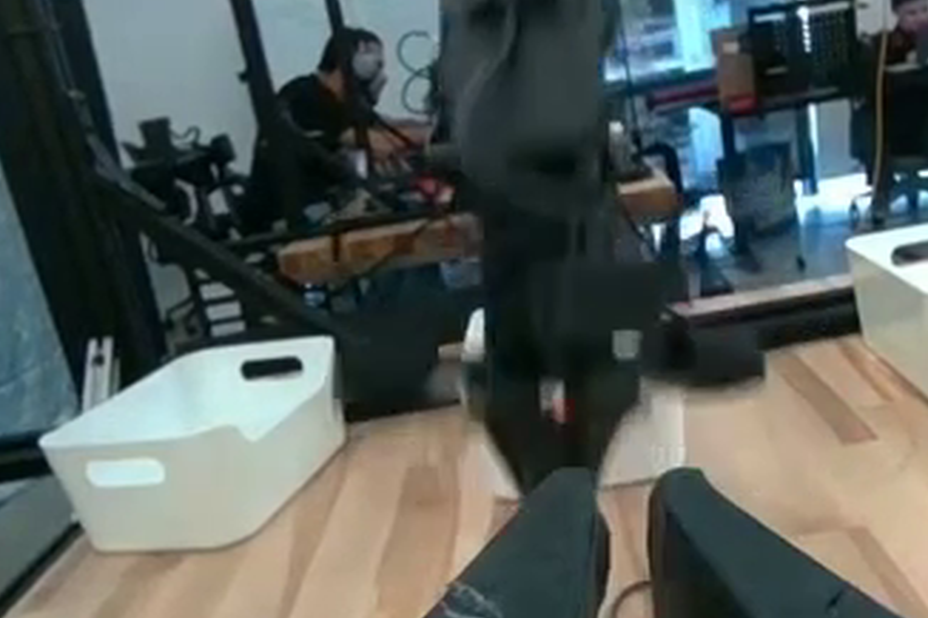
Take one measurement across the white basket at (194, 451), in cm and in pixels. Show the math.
Actual size ≈ 18.7 cm
Edge pixels: (81, 517), (331, 386)
Size in the image = √((331 - 81)² + (517 - 386)²) = 282 px
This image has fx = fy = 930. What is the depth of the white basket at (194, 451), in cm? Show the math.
Distance = focal length × actual size / size in the image = 930 × 18.7 / 282 = 61.7 cm
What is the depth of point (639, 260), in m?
0.359
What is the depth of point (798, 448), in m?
0.582
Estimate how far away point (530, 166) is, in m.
0.342
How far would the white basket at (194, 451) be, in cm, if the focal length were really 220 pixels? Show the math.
Distance = focal length × actual size / size in the image = 220 × 18.7 / 282 = 14.6 cm
